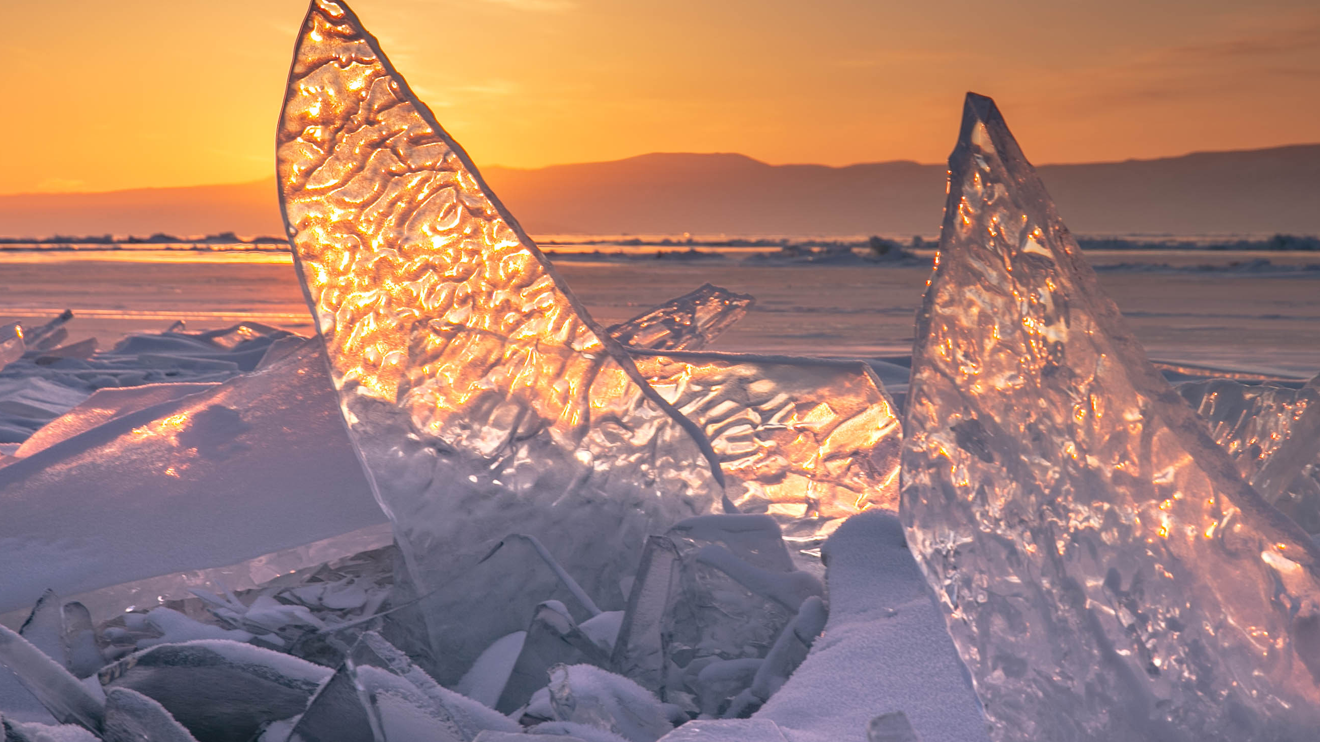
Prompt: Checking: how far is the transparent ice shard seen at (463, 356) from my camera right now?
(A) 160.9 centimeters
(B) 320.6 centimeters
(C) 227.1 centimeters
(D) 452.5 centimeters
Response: (A) 160.9 centimeters

